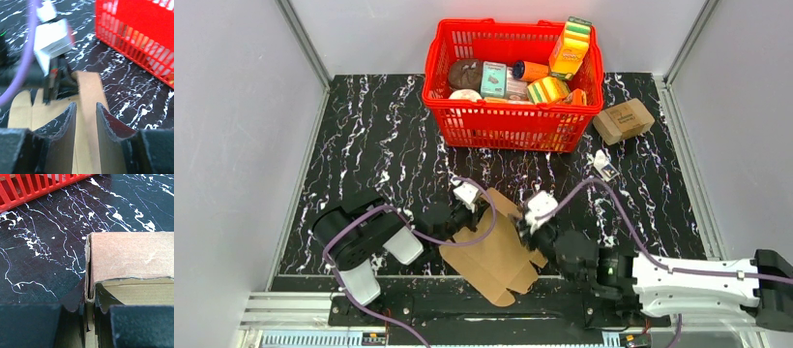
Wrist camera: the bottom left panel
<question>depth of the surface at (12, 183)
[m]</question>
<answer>The camera is 0.213 meters from the surface at (12, 183).</answer>
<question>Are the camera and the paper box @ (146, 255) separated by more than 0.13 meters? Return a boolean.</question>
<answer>false</answer>
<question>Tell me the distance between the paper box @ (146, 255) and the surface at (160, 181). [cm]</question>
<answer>It's about 32.6 centimeters.</answer>
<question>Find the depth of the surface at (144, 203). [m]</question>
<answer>Somewhere near 0.279 meters.</answer>
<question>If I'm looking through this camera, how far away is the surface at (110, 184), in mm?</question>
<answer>The surface at (110, 184) sits about 305 millimeters away.</answer>
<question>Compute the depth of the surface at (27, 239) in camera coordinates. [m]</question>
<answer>About 0.225 meters.</answer>
